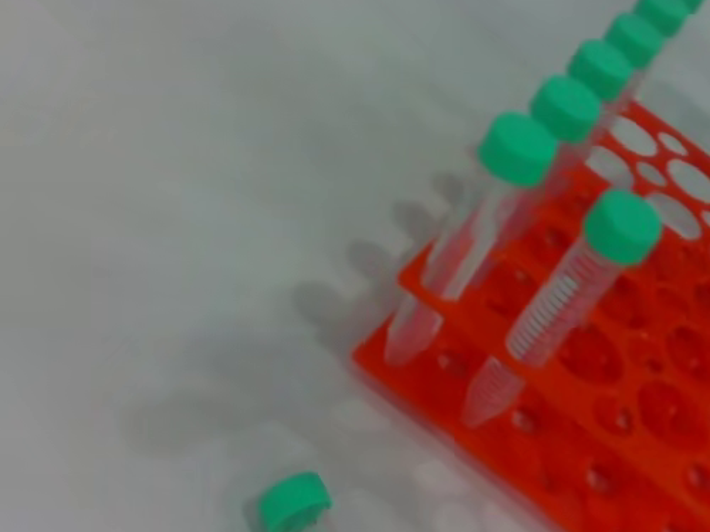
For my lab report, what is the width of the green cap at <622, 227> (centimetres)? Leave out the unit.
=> 2.0
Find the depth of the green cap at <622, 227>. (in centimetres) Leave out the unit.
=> 24.2
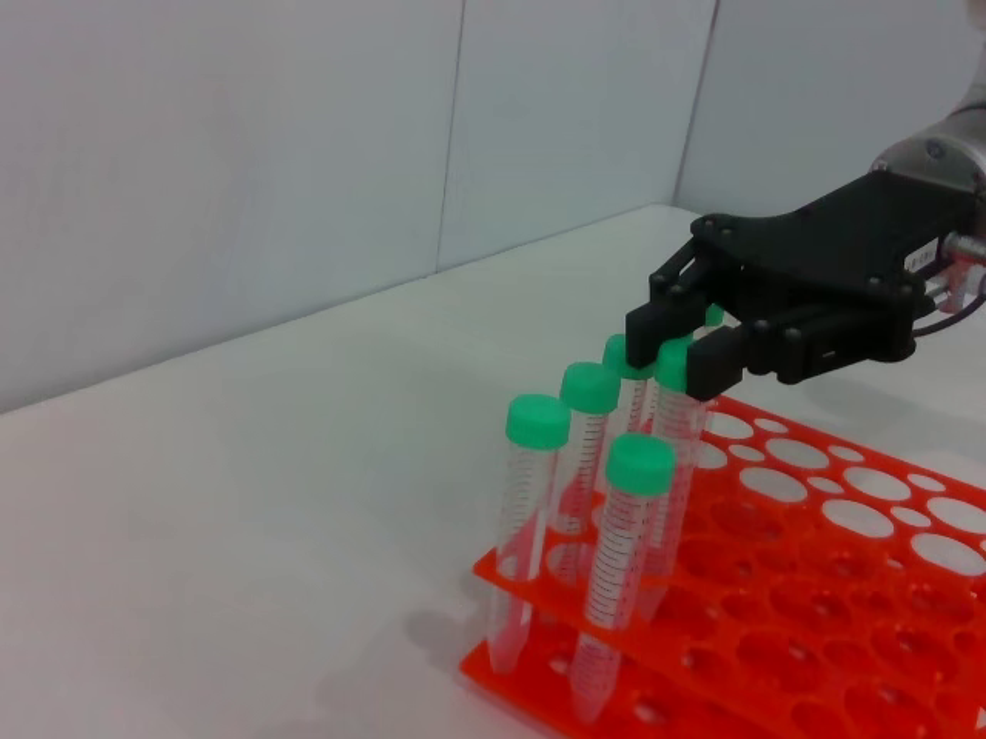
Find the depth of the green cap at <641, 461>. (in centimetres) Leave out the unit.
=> 28.8
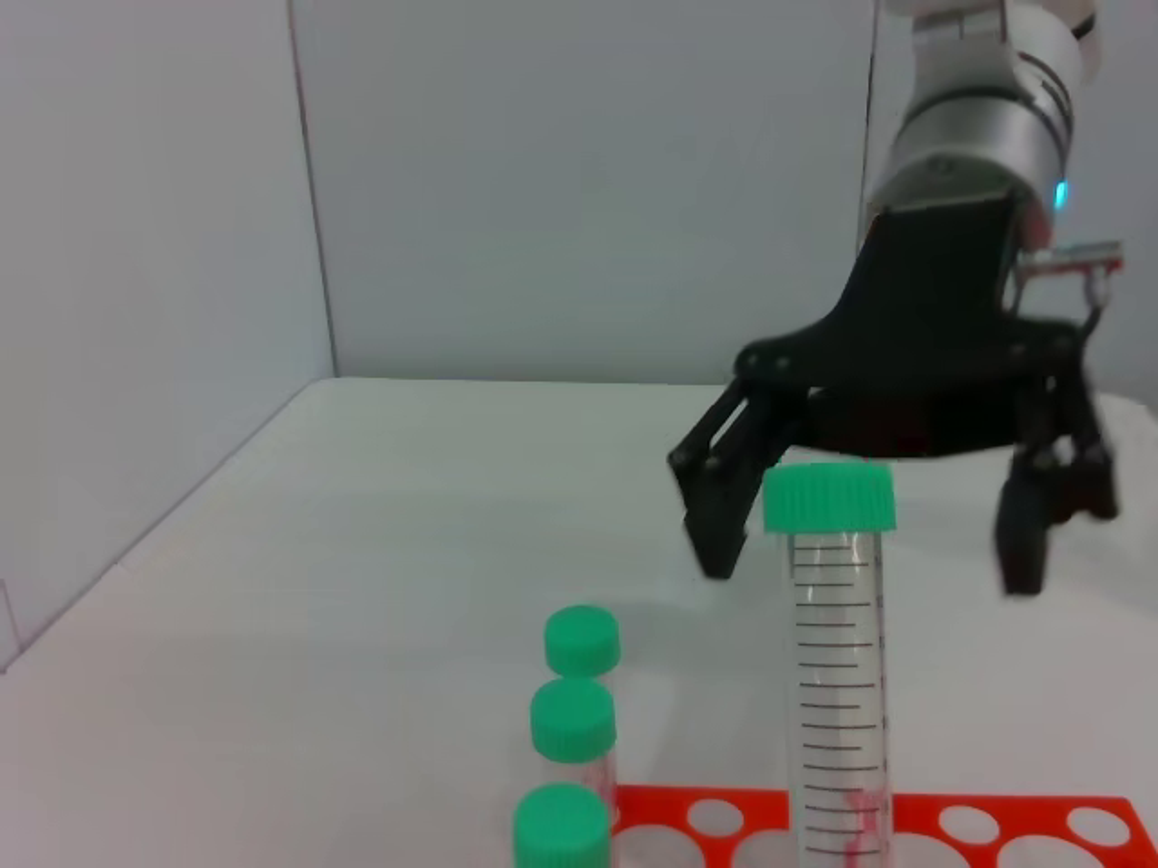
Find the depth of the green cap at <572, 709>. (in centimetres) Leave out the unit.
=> 27.0
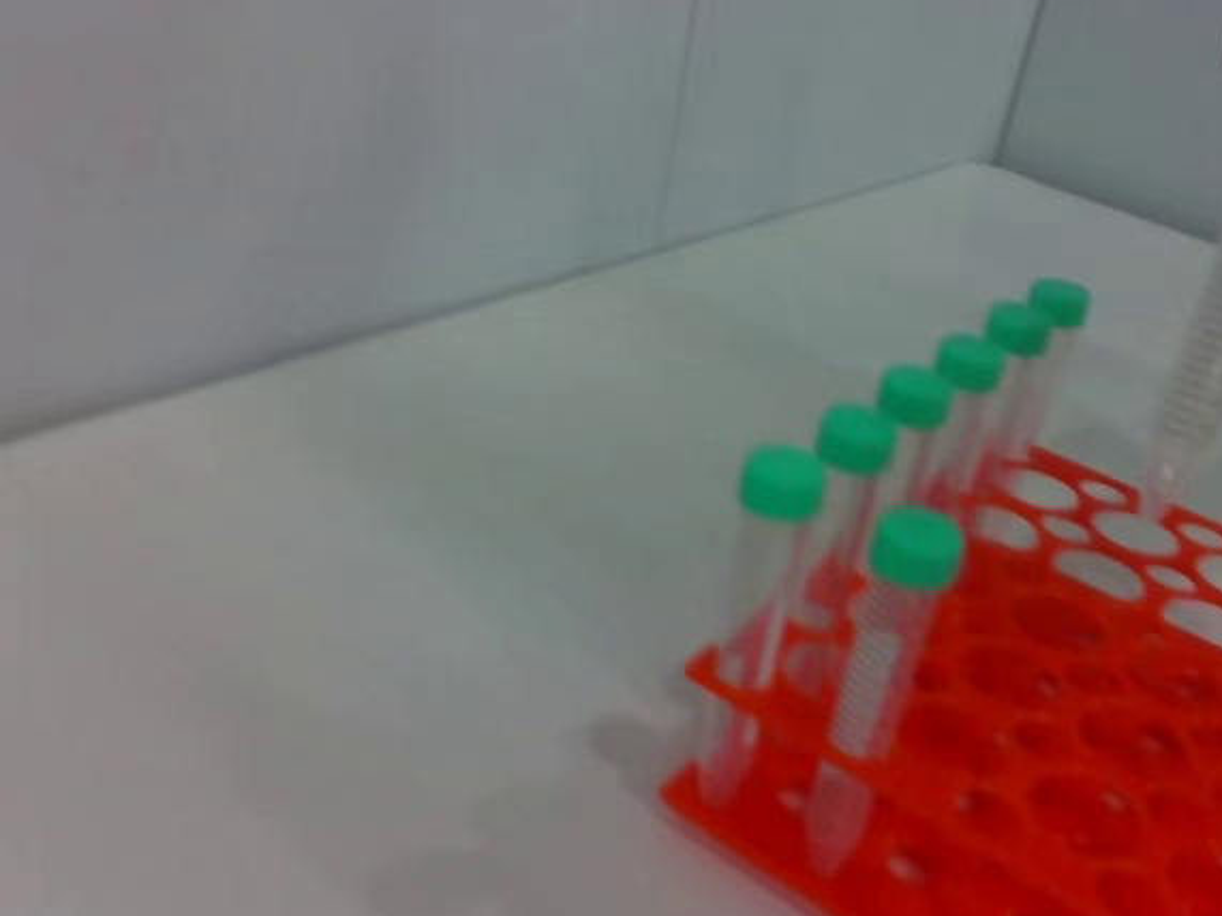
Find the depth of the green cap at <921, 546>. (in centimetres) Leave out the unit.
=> 29.8
